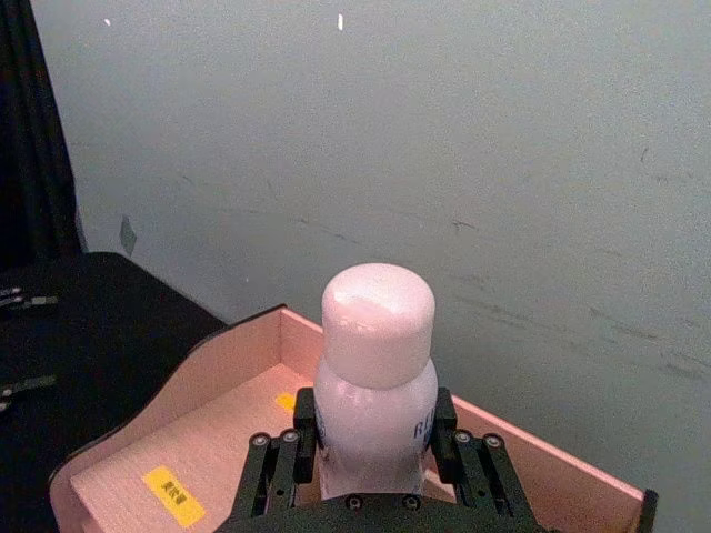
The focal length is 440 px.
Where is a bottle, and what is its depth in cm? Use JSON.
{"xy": [376, 376], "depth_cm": 12.5}
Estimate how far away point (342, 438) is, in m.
0.136
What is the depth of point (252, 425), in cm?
31.5
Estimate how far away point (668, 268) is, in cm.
25.4
